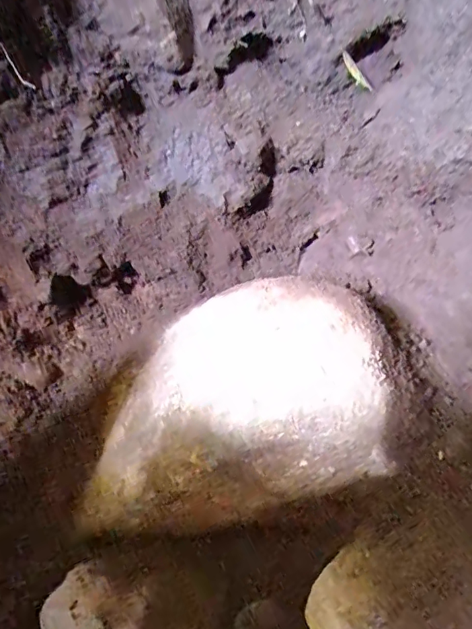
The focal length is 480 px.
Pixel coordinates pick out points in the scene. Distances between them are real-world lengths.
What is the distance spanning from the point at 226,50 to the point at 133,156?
0.144 m

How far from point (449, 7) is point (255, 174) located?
0.223m

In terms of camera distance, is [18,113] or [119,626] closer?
[119,626]

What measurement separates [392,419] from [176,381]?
199 millimetres

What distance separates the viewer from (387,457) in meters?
0.407

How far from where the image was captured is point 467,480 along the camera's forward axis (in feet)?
1.358

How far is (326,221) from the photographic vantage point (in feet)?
1.795

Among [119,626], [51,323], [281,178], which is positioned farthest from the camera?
[51,323]

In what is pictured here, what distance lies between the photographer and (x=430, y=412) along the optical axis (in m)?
0.439

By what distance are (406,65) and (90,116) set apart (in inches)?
12.64

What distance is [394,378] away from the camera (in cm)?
42.1

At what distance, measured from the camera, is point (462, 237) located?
46.9 cm

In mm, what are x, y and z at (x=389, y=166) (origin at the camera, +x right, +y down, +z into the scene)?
(150, -144, 472)

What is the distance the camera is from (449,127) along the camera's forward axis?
442 mm

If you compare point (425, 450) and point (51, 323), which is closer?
point (425, 450)

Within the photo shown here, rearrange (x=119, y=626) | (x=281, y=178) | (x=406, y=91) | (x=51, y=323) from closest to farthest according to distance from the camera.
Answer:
1. (x=119, y=626)
2. (x=406, y=91)
3. (x=281, y=178)
4. (x=51, y=323)

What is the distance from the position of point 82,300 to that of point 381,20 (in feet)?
1.470

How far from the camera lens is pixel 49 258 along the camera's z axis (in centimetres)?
55.2

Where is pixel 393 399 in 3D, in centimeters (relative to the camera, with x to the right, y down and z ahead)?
(13.3, 7.2, 40.9)

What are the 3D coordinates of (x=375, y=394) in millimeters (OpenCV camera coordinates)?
(115, 67, 401)

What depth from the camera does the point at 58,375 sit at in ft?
1.947

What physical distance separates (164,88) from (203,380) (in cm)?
30.1

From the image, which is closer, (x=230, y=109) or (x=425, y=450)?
(x=425, y=450)
